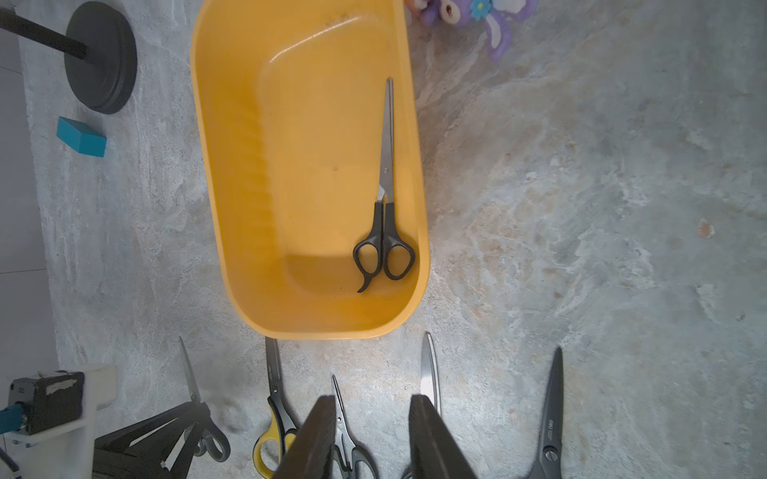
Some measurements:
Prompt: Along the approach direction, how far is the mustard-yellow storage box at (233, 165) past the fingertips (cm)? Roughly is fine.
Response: about 18 cm

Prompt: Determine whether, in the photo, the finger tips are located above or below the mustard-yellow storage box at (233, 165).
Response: below

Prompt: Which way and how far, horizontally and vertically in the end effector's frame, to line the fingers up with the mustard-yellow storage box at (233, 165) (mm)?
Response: left 122 mm, up 46 mm

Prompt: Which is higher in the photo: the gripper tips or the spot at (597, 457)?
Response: the gripper tips

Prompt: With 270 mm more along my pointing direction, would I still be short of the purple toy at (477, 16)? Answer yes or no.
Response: no

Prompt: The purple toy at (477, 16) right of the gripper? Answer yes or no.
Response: yes

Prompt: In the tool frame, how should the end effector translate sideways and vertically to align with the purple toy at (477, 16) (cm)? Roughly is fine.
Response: right 7 cm, up 14 cm

